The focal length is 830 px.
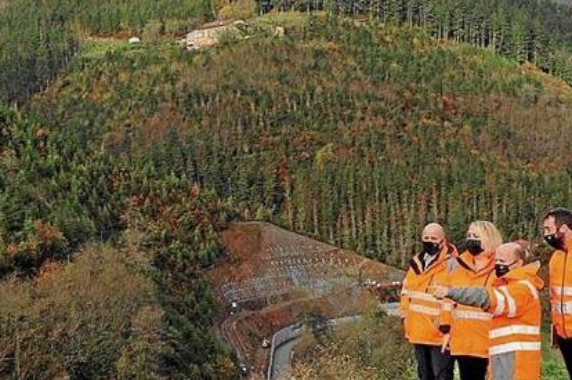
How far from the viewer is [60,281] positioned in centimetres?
3057

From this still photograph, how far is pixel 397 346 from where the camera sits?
35470 mm

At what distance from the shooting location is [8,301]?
28.1 meters

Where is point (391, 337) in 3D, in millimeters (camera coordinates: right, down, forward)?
(4756, 6663, 37380)

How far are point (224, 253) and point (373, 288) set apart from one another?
12.1 metres

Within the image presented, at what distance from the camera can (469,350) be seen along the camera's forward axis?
7.18m

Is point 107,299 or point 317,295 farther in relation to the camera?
point 317,295

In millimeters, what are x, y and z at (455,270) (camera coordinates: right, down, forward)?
(1530, 727, 7559)

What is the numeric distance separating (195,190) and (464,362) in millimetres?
57022

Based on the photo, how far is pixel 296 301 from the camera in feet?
183

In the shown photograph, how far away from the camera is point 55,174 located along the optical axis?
4207cm

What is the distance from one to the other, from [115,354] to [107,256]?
5874mm

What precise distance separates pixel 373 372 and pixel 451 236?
5459cm

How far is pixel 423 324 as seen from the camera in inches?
313

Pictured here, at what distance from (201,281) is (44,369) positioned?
69.8ft

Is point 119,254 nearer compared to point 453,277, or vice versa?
point 453,277

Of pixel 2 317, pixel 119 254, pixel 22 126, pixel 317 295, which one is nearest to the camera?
pixel 2 317

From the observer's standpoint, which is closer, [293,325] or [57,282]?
[57,282]

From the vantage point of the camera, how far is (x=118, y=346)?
30.4 m

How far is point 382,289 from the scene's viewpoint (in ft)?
202

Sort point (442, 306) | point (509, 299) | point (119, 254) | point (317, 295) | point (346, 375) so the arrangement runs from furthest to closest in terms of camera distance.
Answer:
point (317, 295) → point (119, 254) → point (346, 375) → point (442, 306) → point (509, 299)

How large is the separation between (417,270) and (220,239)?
163 ft

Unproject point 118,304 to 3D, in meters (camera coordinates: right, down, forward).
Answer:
(-6.43, 4.39, 31.51)
